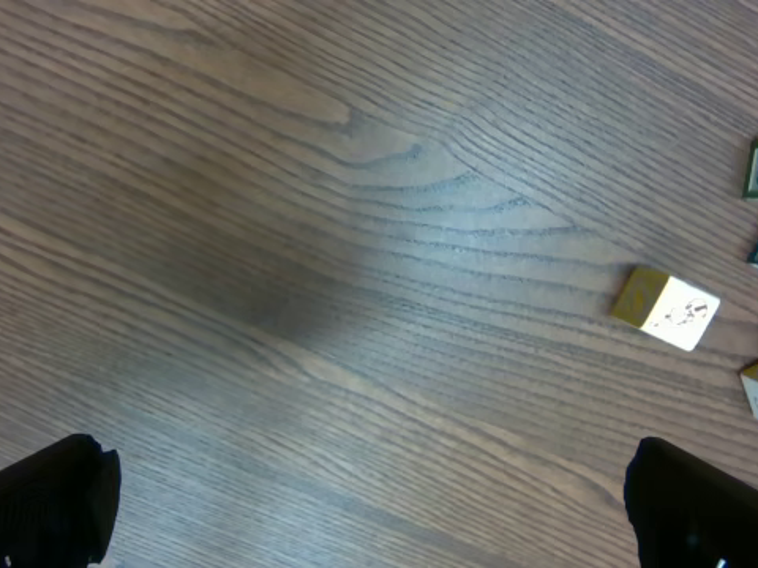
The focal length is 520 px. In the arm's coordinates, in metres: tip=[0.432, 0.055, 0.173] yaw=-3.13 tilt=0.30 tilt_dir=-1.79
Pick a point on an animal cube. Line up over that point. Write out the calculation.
Animal cube: at (662, 306)
Spot straight below the gripper: (329, 293)
Error right in the image ≈ 0.162 m
Error up in the image ≈ -0.002 m
Image right, in the arm's axes = (cos(yaw), sin(yaw)) = (cos(-3.13), sin(-3.13)) = (-1.000, -0.012)
Image up, in the arm's axes = (-sin(yaw), cos(yaw)) = (0.012, -1.000)
Move = error right × image right + error up × image up = 0.162 × (-1.000, -0.012) + (-0.002) × (0.012, -1.000) = (-0.162, 0.000) m
Target = tip + move = (0.432, 0.055) + (-0.162, 0.000) = (0.270, 0.055) m
Length of the move = √((-0.162)² + 0.000²) = 0.162 m
Lined up before the move (within 0.02 m)? 0.162 ≥ 0.02, so no
